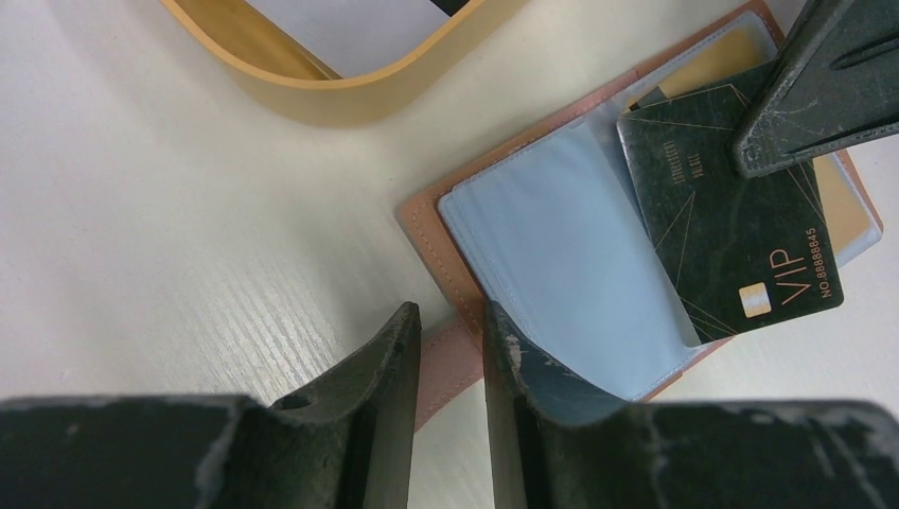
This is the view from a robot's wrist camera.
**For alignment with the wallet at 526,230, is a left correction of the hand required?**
no

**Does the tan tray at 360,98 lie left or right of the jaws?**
left

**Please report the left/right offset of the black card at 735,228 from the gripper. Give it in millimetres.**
96 mm right

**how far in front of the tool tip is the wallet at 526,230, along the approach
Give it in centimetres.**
2.3 cm

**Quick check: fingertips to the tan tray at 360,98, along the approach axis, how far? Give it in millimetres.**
28 mm

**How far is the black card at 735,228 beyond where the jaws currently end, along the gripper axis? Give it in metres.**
0.024 m

